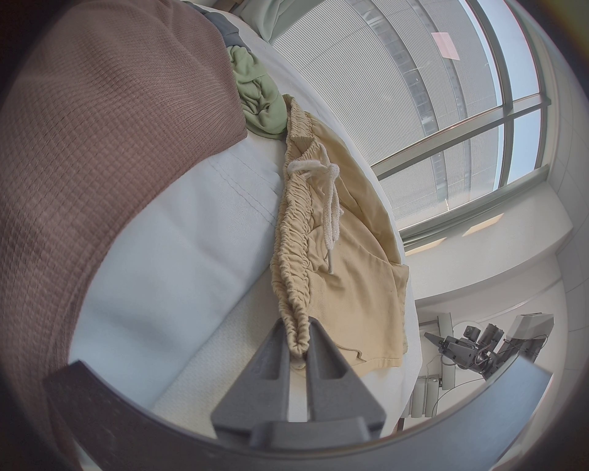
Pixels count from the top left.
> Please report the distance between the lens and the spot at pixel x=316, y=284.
4.3 inches
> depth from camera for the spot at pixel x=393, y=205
62.3 inches
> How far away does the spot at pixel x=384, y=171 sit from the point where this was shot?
48.5 inches
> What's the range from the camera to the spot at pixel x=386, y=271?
9.4 inches
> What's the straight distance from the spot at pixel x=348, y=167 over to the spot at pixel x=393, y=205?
69.3 inches
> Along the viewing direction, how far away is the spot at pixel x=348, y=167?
7.4 inches
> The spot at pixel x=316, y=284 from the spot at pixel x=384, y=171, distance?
59.0 inches
